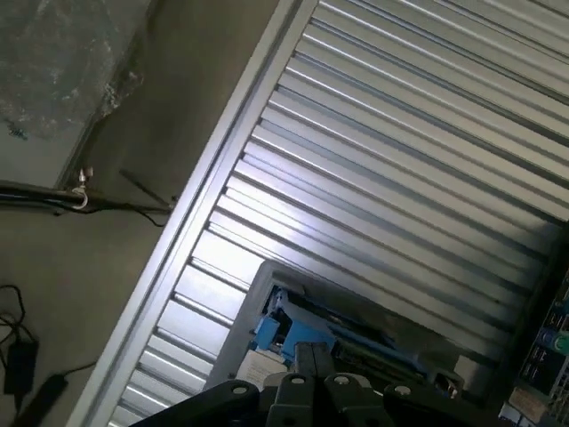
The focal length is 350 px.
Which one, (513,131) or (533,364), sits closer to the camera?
(533,364)

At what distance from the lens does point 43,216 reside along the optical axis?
48.05 inches

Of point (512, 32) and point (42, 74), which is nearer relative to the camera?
point (512, 32)

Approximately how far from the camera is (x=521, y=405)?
1.022ft

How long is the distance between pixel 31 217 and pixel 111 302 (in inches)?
16.46

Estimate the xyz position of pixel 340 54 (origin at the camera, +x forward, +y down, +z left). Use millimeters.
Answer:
(368, -172, -60)

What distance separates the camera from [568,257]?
0.329m

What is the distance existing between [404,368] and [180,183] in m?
1.101

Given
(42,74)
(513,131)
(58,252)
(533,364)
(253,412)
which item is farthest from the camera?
(58,252)

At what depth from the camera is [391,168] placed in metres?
0.358

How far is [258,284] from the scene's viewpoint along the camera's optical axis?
34.6 cm

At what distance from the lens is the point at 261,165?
1.196 ft

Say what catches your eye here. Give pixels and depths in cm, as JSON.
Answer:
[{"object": "disk", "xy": [306, 325], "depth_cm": 19.6}]

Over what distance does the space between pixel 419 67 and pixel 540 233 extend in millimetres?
211

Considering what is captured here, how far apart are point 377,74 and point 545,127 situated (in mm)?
181

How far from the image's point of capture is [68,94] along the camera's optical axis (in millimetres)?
1057

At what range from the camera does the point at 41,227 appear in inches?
47.99

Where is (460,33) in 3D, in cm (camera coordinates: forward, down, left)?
(36.5, -19.4, -18.6)
